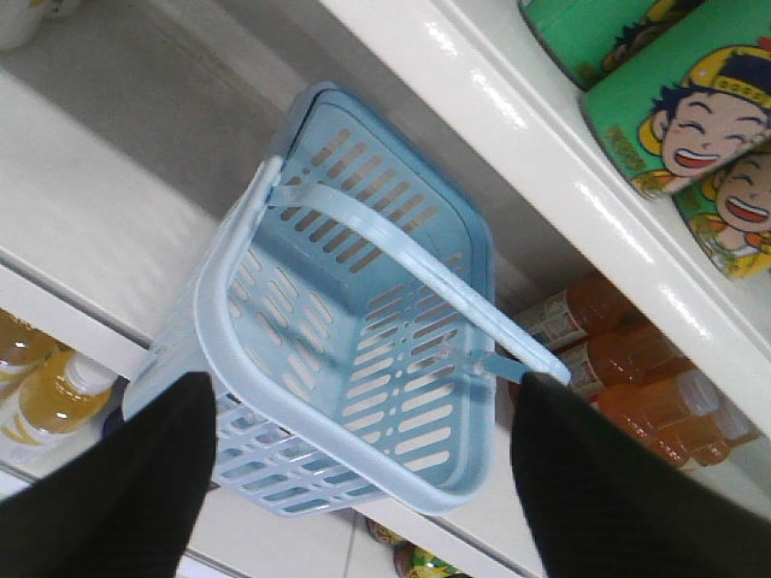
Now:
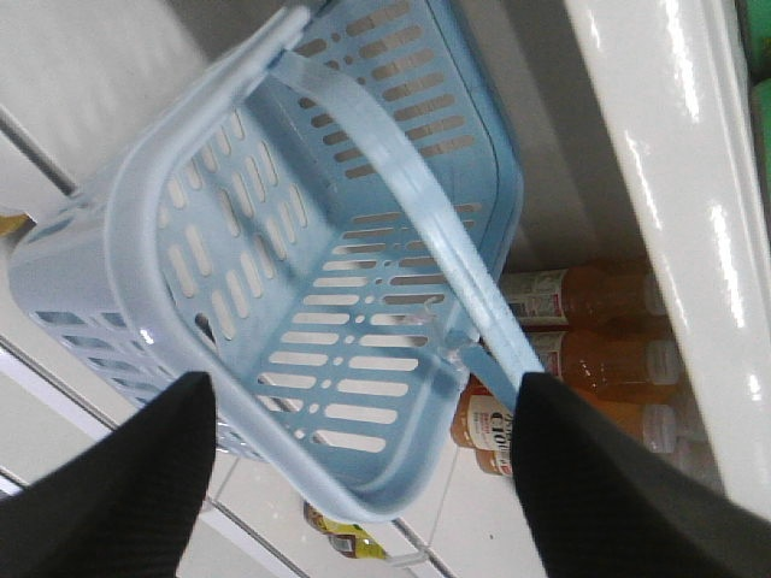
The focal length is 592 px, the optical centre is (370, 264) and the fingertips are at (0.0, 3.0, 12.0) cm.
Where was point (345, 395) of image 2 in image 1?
[406, 433]
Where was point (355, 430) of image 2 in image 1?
[424, 453]
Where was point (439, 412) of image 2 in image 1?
[481, 414]
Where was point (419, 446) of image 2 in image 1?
[475, 443]
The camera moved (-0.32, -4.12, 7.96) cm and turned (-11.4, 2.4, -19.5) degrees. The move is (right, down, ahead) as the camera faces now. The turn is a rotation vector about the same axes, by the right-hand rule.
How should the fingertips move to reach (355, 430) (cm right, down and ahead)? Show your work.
In image 1: (424, 453)
Lens distortion: small
Corrected for the turn = (424, 453) rotated by (11.4, -2.4, 19.5) degrees = (354, 334)
Parallax in y = 334 - 430 = -96 px
Pixels from centre = 334 - 264 = 70 px
Depth = (focal length × move down - pixels from centre × move ahead) / parallax = (592 × (-4.12) - 70 × 7.96) / (-96) = (-2439.04 - 557.2) / (-96) = -2996.24 / (-96) = 31.2 cm
Right of the camera = (x - centre x) × depth / focal length = (355 - 370) × 31.2 / 592 = -0.8 cm
Down from the camera = (y - centre y) × depth / focal length = (430 - 264) × 31.2 / 592 = 8.7 cm
From the fingertips = (right, down, depth) - fingertips = (-0.8, 8.7, 31.2) - (0.0, 3.0, 12.0) = (-0.8, 5.7, 19.2) cm
Between the fingers? no
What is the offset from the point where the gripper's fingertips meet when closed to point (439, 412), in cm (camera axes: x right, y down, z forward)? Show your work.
In image 1: (481, 414)
Lens distortion: small
Corrected for the turn = (481, 414) rotated by (11.4, -2.4, 19.5) degrees = (418, 318)
Parallax in y = 318 - 412 = -94 px
Pixels from centre = 318 - 264 = 54 px
Depth = (focal length × move down - pixels from centre × move ahead) / parallax = (592 × (-4.12) - 54 × 7.96) / (-94) = (-2439.04 - 429.84) / (-94) = -2868.88 / (-94) = 30.5 cm
Right of the camera = (x - centre x) × depth / focal length = (439 - 370) × 30.5 / 592 = 3.6 cm
Down from the camera = (y - centre y) × depth / focal length = (412 - 264) × 30.5 / 592 = 7.6 cm
From the fingertips = (right, down, depth) - fingertips = (3.6, 7.6, 30.5) - (0.0, 3.0, 12.0) = (3.6, 4.6, 18.5) cm
Between the fingers? no
